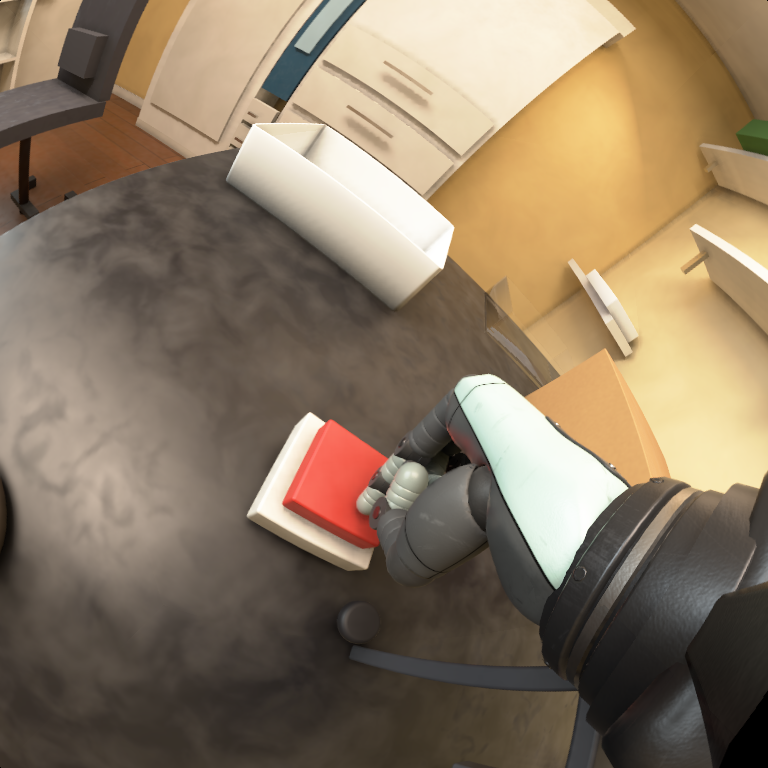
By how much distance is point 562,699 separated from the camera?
247 millimetres

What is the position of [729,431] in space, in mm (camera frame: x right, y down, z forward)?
(1031, 142, 574)

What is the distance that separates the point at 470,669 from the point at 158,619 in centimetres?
16.9

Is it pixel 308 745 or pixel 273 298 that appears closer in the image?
pixel 308 745

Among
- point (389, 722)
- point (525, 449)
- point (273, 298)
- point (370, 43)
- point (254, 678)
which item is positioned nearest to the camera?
point (525, 449)

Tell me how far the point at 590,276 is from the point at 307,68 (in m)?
1.669

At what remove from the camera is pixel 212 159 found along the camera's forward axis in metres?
0.347

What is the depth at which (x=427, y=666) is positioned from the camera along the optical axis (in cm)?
12.7

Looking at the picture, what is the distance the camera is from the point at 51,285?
0.497 feet

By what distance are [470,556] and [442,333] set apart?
40.7 cm

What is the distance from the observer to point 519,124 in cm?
118.4

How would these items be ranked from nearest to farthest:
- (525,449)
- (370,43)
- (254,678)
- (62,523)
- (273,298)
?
(525,449)
(62,523)
(254,678)
(273,298)
(370,43)

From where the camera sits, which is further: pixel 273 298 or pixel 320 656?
pixel 273 298

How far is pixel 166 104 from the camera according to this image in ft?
3.745

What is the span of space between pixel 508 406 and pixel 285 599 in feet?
0.600

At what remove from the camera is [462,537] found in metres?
0.090

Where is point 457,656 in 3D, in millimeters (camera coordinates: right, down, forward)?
(66, 246, 218)

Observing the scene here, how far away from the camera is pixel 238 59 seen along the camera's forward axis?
37.93 inches

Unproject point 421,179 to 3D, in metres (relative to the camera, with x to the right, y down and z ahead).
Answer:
(0.173, -0.943, 1.298)

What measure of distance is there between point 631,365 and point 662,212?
105.4 centimetres

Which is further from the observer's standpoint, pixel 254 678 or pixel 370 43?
pixel 370 43

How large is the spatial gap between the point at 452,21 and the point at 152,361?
168.9 centimetres

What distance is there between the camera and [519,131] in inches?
47.65
